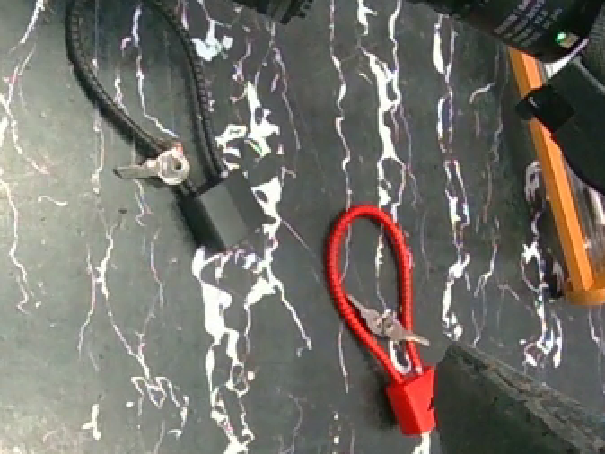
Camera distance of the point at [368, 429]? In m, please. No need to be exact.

0.46 meters

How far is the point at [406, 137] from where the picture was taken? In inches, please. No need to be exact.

20 inches

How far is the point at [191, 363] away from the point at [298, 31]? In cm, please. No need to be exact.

19 centimeters

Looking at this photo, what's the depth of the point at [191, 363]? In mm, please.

380 millimeters

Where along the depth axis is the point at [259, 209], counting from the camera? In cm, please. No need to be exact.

39 centimeters

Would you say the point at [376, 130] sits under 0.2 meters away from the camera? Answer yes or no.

no

